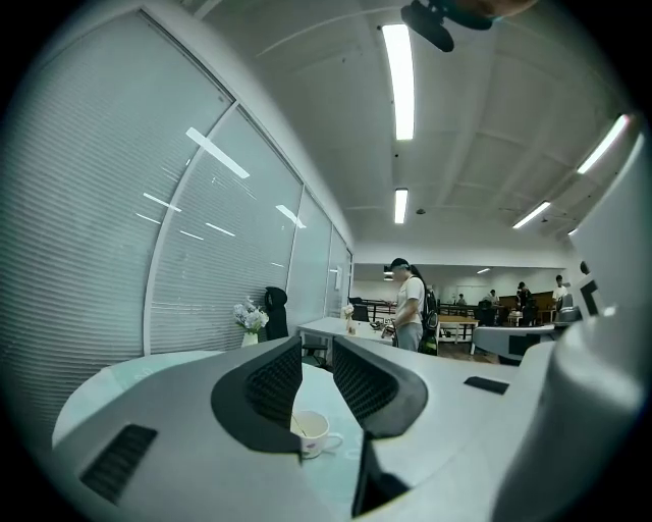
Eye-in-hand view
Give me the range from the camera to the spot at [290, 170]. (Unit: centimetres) 146.4
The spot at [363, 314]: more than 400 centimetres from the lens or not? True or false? False.
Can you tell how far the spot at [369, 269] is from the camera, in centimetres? 485.5
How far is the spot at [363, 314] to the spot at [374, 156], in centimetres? 298.8
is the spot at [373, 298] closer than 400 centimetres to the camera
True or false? False.
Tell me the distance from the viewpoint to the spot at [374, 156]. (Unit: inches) 93.7
